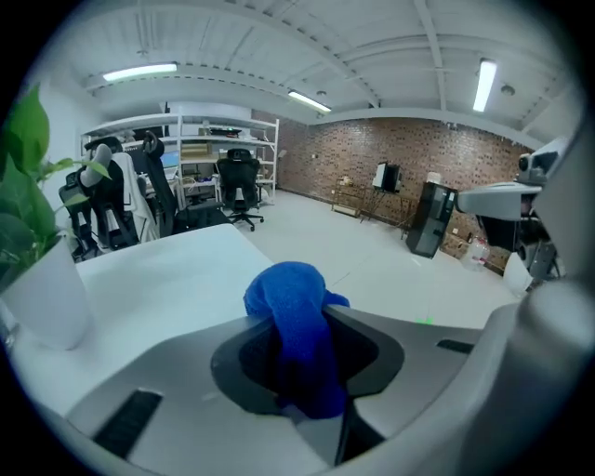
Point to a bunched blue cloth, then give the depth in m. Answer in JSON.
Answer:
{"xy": [295, 316], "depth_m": 0.073}

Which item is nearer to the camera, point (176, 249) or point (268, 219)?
point (176, 249)

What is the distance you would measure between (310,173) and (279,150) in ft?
6.804

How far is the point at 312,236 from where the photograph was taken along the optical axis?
6.572 feet

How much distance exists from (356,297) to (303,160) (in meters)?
4.538

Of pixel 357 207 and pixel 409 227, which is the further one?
pixel 357 207

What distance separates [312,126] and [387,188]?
3.303 m

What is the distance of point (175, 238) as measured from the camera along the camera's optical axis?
206mm

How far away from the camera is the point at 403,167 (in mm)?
2453

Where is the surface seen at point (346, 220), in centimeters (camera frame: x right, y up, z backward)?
(96.2, 29.8, -279.1)

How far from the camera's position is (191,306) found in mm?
103

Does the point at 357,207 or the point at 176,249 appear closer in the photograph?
the point at 176,249

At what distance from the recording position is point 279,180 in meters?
5.529

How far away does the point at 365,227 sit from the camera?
2571mm

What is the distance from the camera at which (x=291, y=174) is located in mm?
4957

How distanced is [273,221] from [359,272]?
160.6 centimetres

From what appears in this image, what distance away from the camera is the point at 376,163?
2862 millimetres

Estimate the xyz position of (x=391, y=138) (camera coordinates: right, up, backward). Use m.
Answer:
(2.075, 2.170, -2.447)
